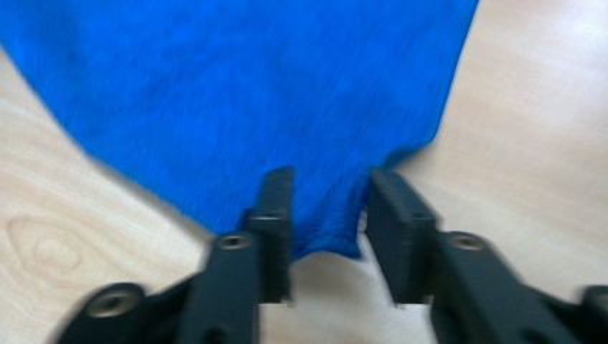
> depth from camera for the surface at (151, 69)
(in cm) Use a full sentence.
In this image, the depth of the surface at (151, 69) is roughly 18.2 cm.
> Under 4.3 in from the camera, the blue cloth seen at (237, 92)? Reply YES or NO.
NO
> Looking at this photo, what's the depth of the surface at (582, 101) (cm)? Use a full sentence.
The surface at (582, 101) lies at roughly 17.1 cm from the camera.
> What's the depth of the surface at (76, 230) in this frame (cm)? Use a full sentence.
Measured from the camera, the surface at (76, 230) is 14.4 cm away.
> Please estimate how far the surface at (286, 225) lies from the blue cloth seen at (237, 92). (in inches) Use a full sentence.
The segment joining the surface at (286, 225) and the blue cloth seen at (237, 92) has a length of 4.7 in.
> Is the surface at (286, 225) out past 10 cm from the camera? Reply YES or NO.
NO
